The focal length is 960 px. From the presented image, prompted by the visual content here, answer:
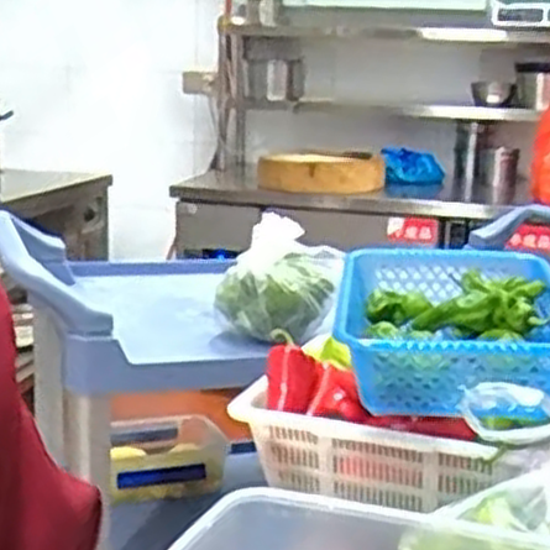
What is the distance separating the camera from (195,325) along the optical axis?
4.476ft

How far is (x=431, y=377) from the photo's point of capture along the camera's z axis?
77.7 cm

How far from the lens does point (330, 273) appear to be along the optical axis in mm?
1196

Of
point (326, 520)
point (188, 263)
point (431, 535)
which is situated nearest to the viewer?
point (431, 535)

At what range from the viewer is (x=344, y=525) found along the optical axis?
2.795ft

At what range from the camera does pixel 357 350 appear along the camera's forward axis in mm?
772

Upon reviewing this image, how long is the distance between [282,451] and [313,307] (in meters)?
0.325

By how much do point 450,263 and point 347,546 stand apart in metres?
0.337

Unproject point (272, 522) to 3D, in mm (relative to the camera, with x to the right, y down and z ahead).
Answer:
(-2, 227, 881)

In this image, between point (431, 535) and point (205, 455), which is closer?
point (431, 535)

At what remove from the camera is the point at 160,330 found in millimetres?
1400

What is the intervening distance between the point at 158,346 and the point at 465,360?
0.695 meters

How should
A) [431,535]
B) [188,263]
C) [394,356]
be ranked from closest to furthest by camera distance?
[431,535]
[394,356]
[188,263]

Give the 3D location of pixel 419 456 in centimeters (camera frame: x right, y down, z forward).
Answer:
(12.8, 16.1, 85.0)

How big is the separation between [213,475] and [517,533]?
3.041ft

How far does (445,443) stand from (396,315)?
0.573 feet

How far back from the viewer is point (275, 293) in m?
1.168

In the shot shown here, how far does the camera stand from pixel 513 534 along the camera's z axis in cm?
66.2

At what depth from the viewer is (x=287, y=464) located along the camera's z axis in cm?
89.4

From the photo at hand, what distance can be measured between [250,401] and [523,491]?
0.968 feet

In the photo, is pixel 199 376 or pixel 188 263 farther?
pixel 188 263

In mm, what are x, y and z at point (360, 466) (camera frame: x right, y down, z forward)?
(78, 175, 876)

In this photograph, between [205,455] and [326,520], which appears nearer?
[326,520]
